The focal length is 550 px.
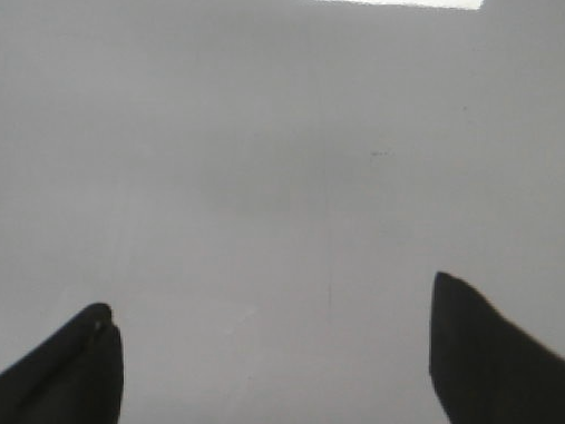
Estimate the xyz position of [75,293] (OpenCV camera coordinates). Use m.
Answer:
(-0.142, 0.055, 0.375)

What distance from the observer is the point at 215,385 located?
392 mm

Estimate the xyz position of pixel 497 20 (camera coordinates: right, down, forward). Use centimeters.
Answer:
(11.3, -10.1, 29.0)

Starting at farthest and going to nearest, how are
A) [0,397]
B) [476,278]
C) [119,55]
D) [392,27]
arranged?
[476,278]
[119,55]
[392,27]
[0,397]

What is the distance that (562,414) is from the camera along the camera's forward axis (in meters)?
0.073

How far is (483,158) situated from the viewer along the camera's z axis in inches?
12.45

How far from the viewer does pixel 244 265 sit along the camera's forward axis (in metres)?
0.356

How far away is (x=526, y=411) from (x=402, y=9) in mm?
253

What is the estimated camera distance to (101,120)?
33.1 cm

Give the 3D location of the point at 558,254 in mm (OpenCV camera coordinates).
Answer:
(163, 25, 332)

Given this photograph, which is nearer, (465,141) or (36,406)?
(36,406)

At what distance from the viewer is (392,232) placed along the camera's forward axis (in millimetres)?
338

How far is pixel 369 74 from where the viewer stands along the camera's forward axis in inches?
12.05

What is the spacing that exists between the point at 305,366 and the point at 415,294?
0.297ft

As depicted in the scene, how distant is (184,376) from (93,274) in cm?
9.7

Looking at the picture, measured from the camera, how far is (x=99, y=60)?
31.9 centimetres

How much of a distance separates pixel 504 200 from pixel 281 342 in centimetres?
16.8

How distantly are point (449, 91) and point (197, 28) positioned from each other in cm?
14.5

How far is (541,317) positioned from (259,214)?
185mm

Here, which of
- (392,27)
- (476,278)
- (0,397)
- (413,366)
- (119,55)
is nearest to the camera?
(0,397)

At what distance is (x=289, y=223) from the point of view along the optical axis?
34.3cm

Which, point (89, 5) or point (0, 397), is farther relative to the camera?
point (89, 5)

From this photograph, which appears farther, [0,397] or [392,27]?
[392,27]
